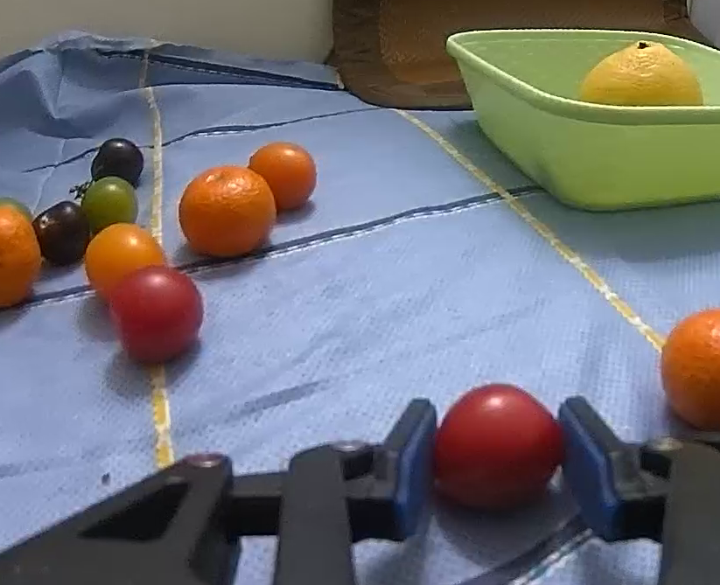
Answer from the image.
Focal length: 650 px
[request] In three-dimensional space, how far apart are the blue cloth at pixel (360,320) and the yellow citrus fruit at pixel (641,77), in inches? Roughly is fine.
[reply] approx. 8in
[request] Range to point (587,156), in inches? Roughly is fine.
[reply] approx. 10in
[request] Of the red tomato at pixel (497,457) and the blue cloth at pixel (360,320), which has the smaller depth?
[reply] the red tomato
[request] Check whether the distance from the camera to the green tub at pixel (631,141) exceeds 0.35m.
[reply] no
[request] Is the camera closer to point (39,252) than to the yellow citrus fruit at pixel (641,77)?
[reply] yes
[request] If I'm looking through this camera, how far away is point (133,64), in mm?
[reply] approx. 455mm
